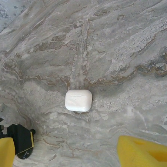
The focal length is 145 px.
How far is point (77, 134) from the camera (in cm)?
29.8
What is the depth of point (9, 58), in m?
0.512
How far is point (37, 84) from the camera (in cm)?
40.0
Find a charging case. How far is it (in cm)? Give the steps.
Location: (78, 100)
Endpoints: (65, 100), (92, 100)
Apparent span = 92 - 65 = 27 px
Physical span ~ 5.8 cm
Distance = focal length * physical span / apparent span = 145 * 5.8 / 27 = 31.1 cm
